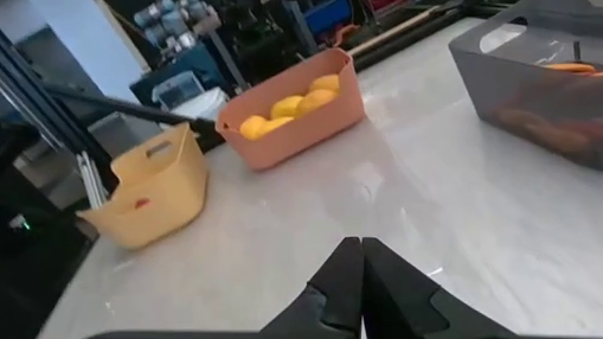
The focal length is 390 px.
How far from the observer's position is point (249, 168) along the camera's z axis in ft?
1.872

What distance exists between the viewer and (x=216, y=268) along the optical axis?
395 millimetres

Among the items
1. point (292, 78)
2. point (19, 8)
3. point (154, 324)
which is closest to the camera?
point (154, 324)

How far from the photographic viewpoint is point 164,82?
8.883 feet

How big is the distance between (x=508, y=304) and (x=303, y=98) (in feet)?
1.246

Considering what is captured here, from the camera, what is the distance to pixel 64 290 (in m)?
0.532

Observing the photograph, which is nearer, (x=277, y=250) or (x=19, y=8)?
(x=277, y=250)

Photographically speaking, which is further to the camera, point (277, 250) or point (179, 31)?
point (179, 31)

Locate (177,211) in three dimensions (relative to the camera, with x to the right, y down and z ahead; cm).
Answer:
(-15.5, 5.3, 49.0)

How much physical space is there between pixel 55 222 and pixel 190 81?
2.044 m

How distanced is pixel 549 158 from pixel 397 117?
209mm

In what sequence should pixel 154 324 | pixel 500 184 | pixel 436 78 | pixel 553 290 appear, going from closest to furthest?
pixel 553 290 → pixel 500 184 → pixel 154 324 → pixel 436 78

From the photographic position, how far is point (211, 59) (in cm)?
263.4

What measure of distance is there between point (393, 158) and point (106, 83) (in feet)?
10.308

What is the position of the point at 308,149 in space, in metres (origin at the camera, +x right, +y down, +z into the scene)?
(0.011, -0.027, 0.530)

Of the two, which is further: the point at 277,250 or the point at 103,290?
the point at 103,290

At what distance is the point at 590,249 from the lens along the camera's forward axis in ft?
0.717

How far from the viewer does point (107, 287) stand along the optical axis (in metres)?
0.469

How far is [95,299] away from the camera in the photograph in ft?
1.510

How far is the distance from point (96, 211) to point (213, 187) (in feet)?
0.517

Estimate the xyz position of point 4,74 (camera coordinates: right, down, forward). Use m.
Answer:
(-0.465, -0.149, 0.634)

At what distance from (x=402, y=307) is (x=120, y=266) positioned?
512 millimetres

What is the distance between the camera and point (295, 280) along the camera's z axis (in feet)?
1.058
